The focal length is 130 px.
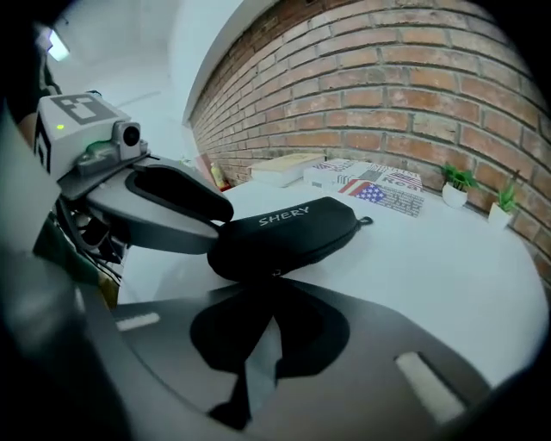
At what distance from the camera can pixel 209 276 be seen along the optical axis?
0.140 metres

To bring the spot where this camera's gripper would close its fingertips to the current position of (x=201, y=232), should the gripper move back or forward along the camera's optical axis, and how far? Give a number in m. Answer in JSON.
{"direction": "back", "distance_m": 0.028}

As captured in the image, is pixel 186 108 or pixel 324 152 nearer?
pixel 324 152

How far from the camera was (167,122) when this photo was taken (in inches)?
58.17

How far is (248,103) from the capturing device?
552 mm

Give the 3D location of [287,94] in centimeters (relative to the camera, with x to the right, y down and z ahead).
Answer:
(4.5, -45.3, 38.4)

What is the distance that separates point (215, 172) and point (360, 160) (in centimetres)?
109.5

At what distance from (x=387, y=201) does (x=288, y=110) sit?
465 mm

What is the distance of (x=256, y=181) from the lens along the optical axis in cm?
39.6

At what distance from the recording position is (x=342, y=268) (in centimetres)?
12.4

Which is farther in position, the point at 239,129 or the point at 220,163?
the point at 220,163

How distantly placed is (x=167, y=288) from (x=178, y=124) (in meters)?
2.591

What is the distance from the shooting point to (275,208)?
246 millimetres

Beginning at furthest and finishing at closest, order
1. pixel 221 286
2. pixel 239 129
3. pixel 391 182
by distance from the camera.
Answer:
pixel 239 129 > pixel 391 182 > pixel 221 286

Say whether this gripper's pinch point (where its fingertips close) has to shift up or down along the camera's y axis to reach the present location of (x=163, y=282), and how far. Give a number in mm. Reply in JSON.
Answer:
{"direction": "down", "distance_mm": 38}

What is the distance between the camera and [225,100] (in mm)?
676

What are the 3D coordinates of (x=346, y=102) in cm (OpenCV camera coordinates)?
(19.9, -31.6, 26.8)

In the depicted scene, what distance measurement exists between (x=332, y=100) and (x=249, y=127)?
19.42 inches

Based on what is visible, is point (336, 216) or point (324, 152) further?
point (324, 152)

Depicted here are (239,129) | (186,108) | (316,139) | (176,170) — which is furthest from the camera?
(186,108)

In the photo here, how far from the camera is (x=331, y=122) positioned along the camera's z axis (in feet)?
1.095

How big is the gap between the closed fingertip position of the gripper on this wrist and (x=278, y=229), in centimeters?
4.2

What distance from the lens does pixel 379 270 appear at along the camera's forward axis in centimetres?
11.0

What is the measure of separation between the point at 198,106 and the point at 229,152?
0.871 metres

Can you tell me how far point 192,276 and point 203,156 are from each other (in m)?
1.219

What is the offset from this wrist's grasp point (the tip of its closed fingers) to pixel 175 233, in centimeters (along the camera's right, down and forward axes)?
(-5.5, -4.2, -3.7)

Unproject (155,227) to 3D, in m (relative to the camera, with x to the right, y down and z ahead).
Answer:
(-0.071, 0.007, 0.062)
